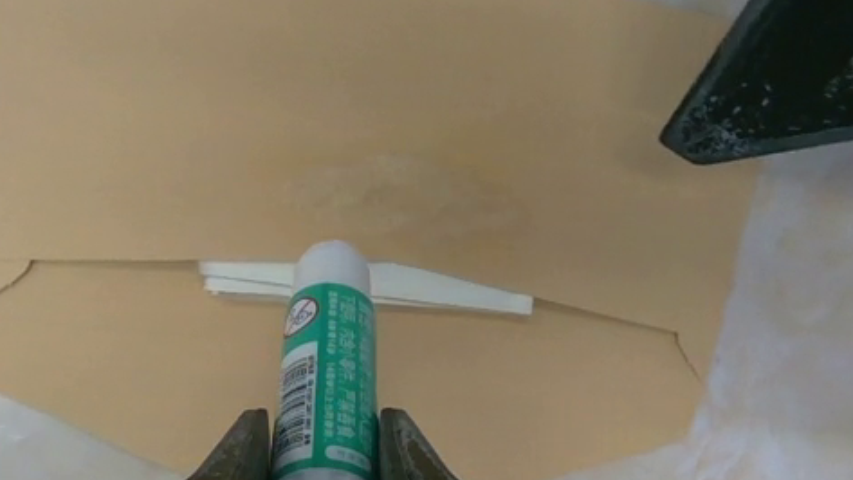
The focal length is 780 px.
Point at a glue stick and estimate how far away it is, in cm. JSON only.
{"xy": [323, 475], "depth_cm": 12.7}
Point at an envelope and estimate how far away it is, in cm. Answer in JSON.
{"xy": [271, 87], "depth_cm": 20.9}
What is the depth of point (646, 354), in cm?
24.6
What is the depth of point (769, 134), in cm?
17.0
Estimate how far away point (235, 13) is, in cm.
20.3
